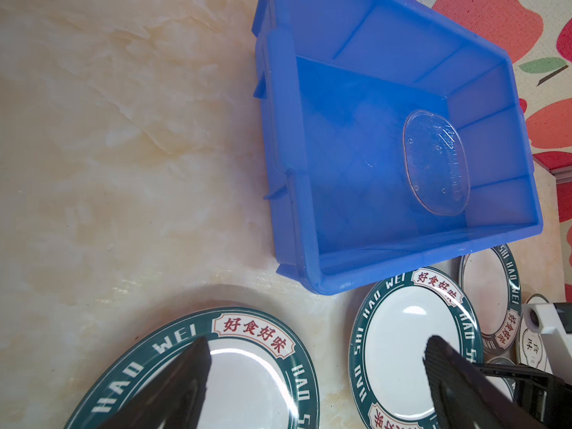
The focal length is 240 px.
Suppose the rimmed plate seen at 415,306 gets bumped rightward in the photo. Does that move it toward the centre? no
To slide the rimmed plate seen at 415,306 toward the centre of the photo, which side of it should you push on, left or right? right
